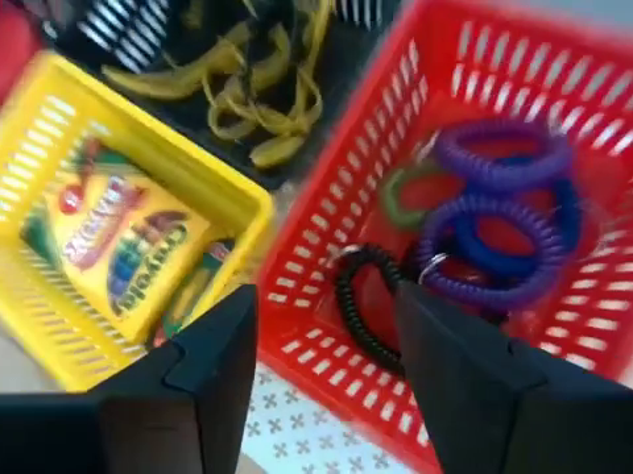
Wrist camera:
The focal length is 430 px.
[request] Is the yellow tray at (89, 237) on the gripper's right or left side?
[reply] left
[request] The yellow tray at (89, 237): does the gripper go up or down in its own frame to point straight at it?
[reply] down
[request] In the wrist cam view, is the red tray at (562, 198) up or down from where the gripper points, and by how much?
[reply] up: 0.4 in
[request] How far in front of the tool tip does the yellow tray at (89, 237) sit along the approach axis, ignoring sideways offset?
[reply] about 4.4 in
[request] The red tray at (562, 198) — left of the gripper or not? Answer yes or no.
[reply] no
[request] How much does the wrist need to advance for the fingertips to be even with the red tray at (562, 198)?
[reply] about 2.7 in
